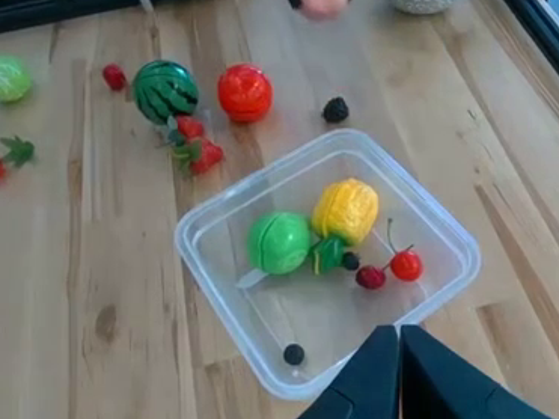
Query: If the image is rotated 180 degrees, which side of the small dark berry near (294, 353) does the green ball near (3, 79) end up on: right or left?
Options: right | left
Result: right
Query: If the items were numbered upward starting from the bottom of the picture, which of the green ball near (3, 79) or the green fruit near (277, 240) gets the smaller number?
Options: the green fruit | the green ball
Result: the green fruit
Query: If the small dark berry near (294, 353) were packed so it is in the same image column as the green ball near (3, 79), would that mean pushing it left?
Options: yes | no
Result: yes
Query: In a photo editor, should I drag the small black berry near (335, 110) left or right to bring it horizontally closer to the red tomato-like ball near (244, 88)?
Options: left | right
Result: left
